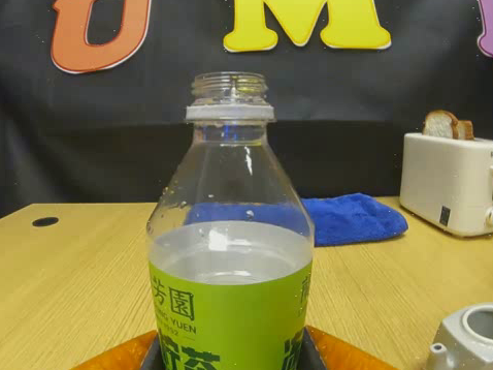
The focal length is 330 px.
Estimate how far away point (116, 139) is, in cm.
64.4
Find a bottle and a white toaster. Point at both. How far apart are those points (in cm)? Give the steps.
Bottle: pixel (230, 232), depth ≈ 9.3 cm
White toaster: pixel (455, 170), depth ≈ 38.6 cm
Offset across the image ≈ 32.9 cm
Depth offset = 38.6 − 9.3 = 29.3 cm
Total distance = √(offset across the image² + depth offset²) = √(32.9² + 29.3²) = 44.1 cm
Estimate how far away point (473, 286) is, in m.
0.26
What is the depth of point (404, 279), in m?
0.30
